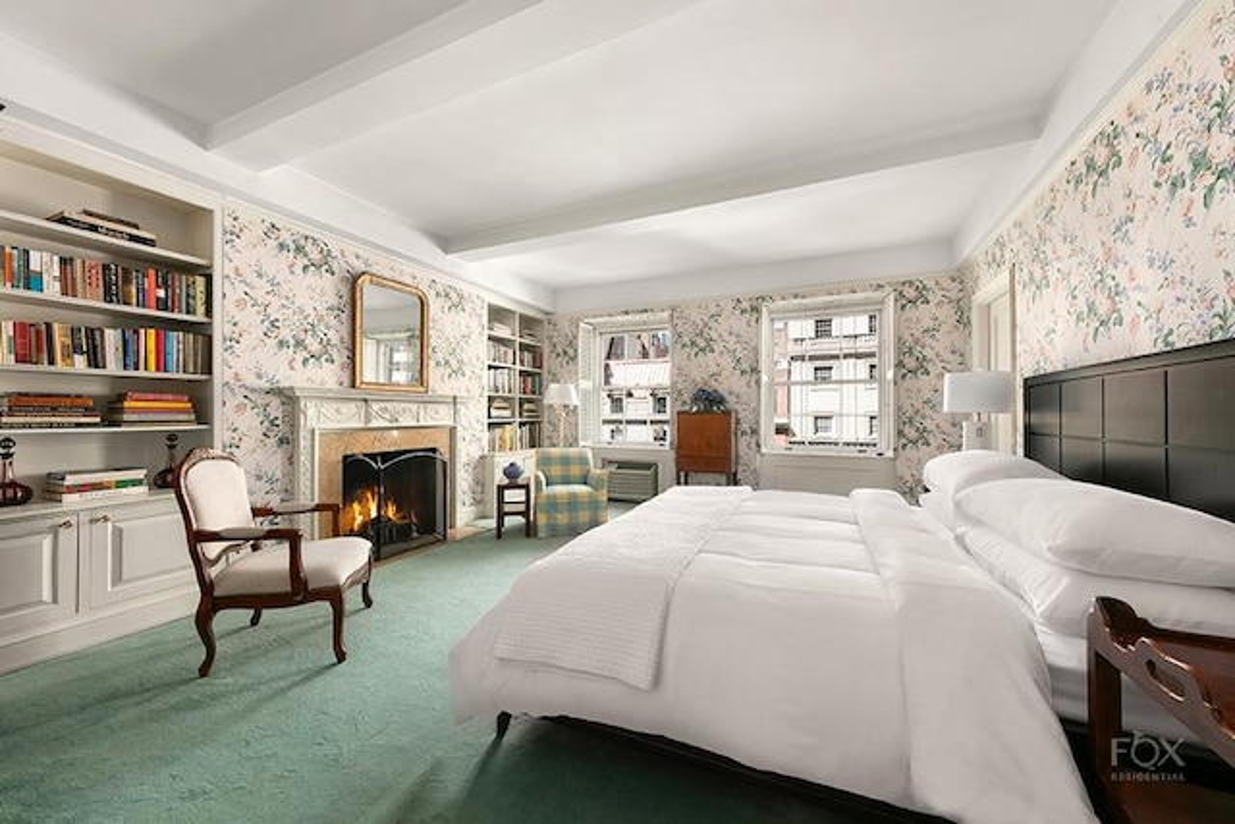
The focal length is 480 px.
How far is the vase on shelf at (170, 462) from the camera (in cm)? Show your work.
Opposite edges: (172, 432), (161, 489)
Physical span ~ 33.3 cm
Apparent span = sqrt((172 - 161)**2 + (489 - 432)**2) = 58 px
Distance from the camera = focal length * physical span / apparent span = 480 * 33.3 / 58 = 275.6 cm
